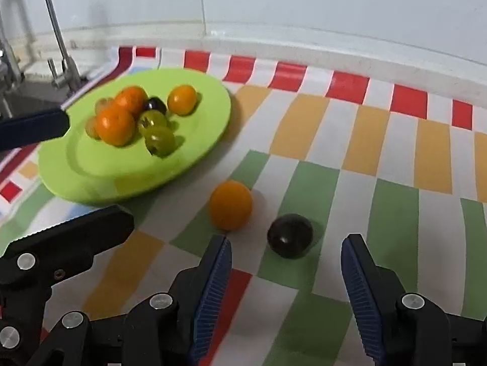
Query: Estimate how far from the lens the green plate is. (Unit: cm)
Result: 26.5
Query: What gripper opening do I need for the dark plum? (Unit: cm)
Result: 3.0
